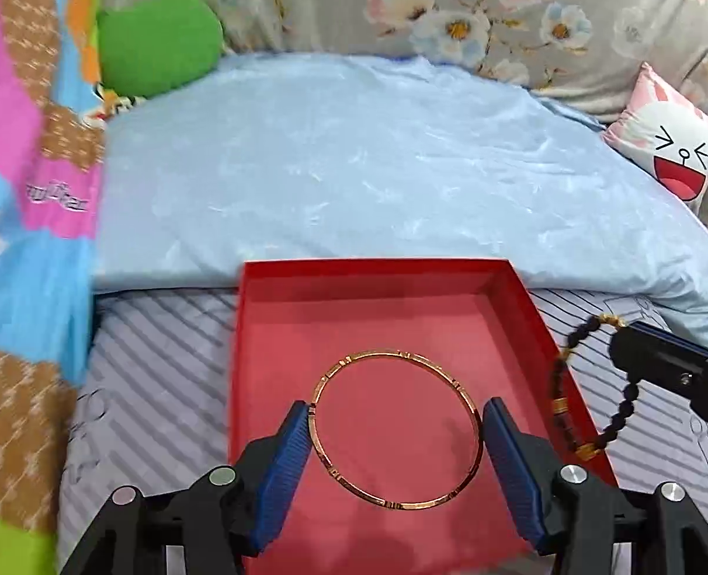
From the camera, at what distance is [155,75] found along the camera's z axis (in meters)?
0.594

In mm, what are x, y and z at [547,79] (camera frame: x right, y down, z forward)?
(571, -663, 861)

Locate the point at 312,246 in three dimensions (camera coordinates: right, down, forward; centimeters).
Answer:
(-3.7, -3.7, 32.2)

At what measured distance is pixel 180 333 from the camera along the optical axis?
0.942ft

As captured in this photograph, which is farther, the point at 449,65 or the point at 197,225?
the point at 449,65

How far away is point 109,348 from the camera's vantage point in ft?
0.871

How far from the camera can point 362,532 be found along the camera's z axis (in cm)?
19.0

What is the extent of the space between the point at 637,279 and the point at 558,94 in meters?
0.833

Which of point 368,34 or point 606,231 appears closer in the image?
point 606,231

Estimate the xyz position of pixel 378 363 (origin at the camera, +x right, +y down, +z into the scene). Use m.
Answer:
(0.019, 0.061, 0.284)

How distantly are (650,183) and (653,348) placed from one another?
94.3 centimetres

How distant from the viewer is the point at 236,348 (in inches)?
9.15

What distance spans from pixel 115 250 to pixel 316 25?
2.663 ft

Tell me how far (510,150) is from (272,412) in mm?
568

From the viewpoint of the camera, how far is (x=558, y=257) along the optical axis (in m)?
0.356

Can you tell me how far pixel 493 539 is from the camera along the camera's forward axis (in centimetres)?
18.6

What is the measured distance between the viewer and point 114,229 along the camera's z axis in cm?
31.2

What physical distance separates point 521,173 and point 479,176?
0.095 meters

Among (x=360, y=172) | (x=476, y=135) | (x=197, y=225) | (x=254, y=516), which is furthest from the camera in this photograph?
(x=476, y=135)

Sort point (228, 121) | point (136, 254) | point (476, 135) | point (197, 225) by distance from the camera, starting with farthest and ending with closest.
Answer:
point (476, 135)
point (228, 121)
point (197, 225)
point (136, 254)

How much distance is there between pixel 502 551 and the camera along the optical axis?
17.9 cm

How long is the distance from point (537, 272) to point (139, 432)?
392 mm

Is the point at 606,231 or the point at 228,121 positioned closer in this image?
the point at 606,231
